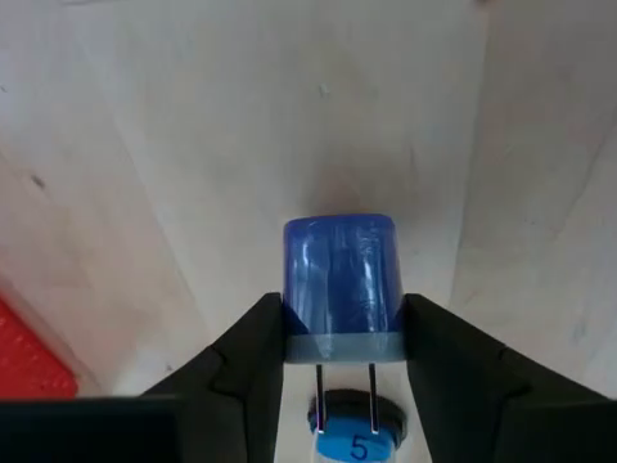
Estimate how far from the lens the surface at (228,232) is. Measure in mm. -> 142 millimetres.
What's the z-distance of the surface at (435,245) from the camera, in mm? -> 128 millimetres.
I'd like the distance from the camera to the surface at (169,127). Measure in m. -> 0.116 metres.
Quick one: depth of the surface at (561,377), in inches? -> 2.5 inches.
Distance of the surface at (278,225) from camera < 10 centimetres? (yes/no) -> No.
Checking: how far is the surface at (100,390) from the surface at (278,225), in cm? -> 21.6 centimetres.
